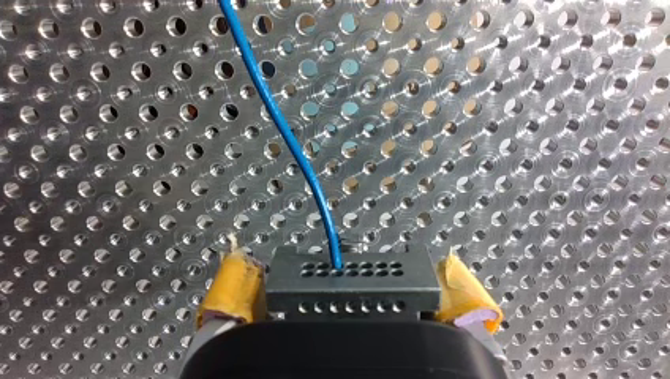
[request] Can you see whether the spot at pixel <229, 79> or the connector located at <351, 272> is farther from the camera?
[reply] The spot at pixel <229, 79>
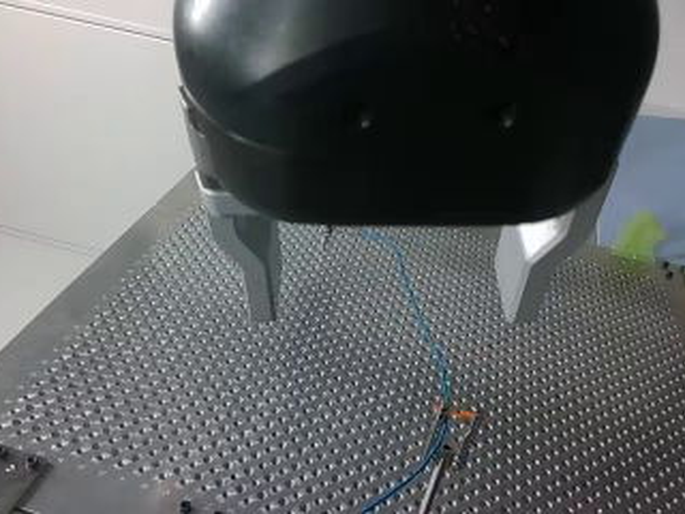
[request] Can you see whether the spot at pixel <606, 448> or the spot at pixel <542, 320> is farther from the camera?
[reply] The spot at pixel <542, 320>
